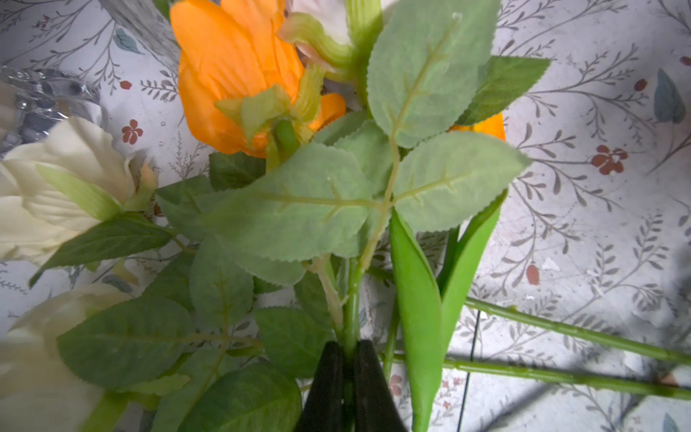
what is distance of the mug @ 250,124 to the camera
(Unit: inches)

Not in the image.

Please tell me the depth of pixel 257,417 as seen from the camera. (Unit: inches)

4.7 in.

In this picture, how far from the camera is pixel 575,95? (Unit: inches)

5.8 in.

